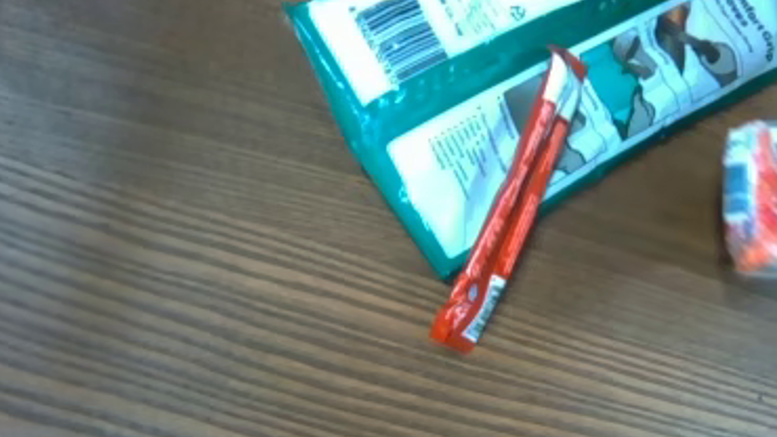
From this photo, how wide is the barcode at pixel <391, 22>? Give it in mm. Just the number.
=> 29
